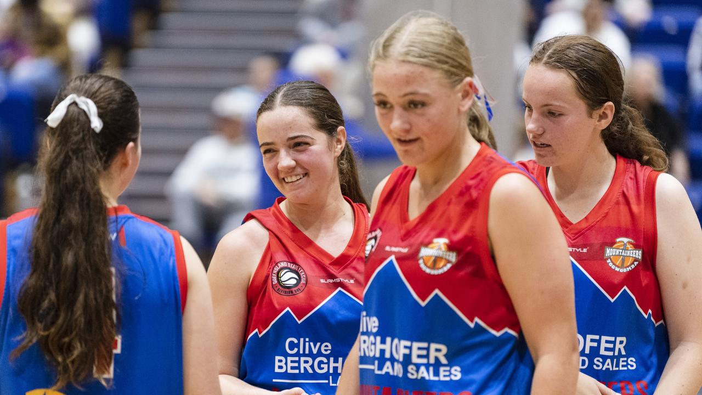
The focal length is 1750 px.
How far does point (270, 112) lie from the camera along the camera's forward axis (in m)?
5.24

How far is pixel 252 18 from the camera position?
19.7 meters

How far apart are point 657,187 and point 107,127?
5.20 feet

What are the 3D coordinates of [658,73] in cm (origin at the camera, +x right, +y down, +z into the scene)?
(274, -111, 1554)

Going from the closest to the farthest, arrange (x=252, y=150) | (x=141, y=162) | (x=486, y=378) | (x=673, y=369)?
(x=486, y=378), (x=673, y=369), (x=252, y=150), (x=141, y=162)

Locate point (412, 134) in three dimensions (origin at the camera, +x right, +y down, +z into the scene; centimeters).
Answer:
(14, -14, 391)

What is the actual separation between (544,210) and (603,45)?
4.28 feet

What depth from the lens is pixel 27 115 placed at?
15.9m

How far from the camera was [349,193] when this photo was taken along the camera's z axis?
5754mm

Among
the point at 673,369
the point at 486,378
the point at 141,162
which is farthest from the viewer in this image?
the point at 141,162

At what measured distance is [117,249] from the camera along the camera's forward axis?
13.6 feet

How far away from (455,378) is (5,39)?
48.5 ft

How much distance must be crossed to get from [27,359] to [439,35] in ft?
4.03

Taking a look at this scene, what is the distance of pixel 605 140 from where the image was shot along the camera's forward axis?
5.19 meters

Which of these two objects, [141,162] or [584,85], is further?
[141,162]

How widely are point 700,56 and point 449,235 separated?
1264 cm

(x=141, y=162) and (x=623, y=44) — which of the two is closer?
(x=623, y=44)

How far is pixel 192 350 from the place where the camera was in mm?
4223

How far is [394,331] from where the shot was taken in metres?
4.07

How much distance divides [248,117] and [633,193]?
958cm

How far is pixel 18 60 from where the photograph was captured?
1780cm

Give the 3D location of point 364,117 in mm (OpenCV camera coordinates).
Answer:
(97, -582, 12648)

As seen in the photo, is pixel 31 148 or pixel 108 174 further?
pixel 31 148
